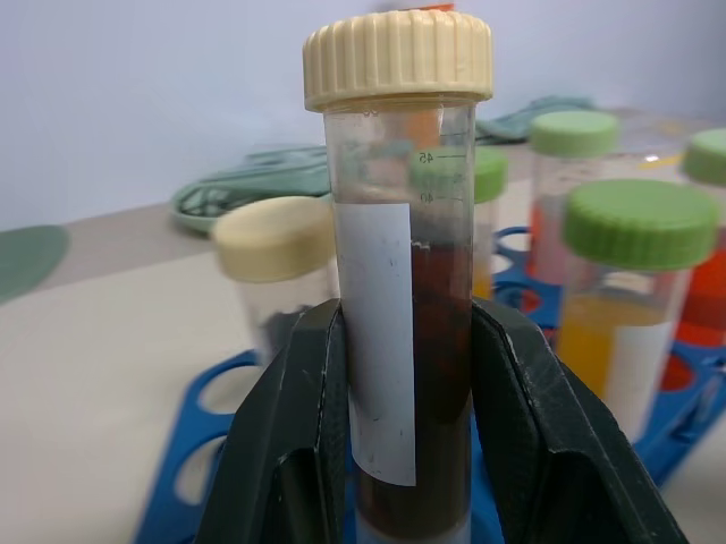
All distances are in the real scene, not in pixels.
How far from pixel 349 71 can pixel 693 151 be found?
0.146 metres

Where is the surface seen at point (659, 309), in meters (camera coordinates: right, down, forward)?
(0.078, 0.010, 0.117)

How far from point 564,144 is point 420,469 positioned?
160mm

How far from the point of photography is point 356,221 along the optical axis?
7.8 cm

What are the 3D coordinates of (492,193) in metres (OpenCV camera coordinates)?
(0.047, -0.029, 0.163)

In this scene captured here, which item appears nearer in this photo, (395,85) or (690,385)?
(395,85)

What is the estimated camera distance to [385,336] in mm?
80

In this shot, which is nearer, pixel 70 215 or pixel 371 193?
pixel 371 193

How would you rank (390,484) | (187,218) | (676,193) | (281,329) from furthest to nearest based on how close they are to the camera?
1. (187,218)
2. (281,329)
3. (676,193)
4. (390,484)

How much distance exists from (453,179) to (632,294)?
7.1cm

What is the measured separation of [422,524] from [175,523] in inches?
3.12

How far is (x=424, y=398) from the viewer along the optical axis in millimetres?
82

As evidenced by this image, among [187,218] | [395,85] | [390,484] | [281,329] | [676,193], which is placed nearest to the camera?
[395,85]

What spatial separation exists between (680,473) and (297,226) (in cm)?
17.0

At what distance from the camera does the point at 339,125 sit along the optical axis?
77 millimetres

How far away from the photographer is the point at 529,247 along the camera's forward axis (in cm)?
22.6

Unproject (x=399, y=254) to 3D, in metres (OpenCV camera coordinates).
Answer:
(0.006, -0.003, 0.076)

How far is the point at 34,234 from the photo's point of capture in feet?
1.617

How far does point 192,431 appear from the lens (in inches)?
6.27

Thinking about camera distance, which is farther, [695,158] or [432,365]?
[695,158]

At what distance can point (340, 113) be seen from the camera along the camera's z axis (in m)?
0.076

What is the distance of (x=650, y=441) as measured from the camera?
141 millimetres

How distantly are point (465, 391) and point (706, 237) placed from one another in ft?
0.236
